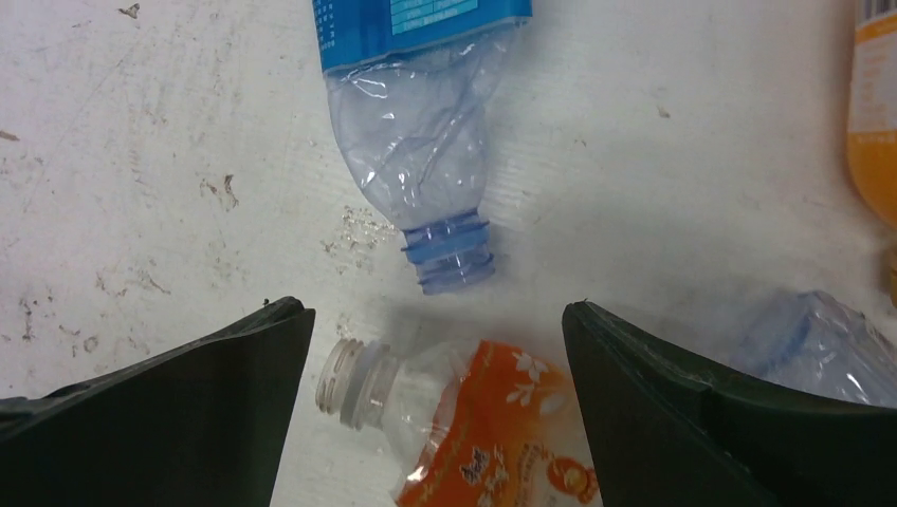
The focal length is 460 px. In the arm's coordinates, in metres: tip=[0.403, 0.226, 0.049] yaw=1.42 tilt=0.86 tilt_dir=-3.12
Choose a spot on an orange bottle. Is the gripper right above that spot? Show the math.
Orange bottle: pixel (873, 87)
Where the gripper would land: (456, 294)
Offset right in the image ≈ 0.128 m
Offset up in the image ≈ 0.068 m
Image right, in the arm's axes = (cos(yaw), sin(yaw)) = (cos(1.42), sin(1.42)) = (0.150, 0.989)
Image up, in the arm's axes = (-sin(yaw), cos(yaw)) = (-0.989, 0.150)
Move = offset right * image right + offset up * image up = 0.128 * (0.150, 0.989) + 0.068 * (-0.989, 0.150) = (-0.048, 0.137) m
New position = tip + move = (0.403, 0.226) + (-0.048, 0.137) = (0.355, 0.363) m
Length of the move = sqrt((-0.048)^2 + 0.137^2) = 0.145 m
Lined up (within 0.02 m)? 0.145 >= 0.02, so no
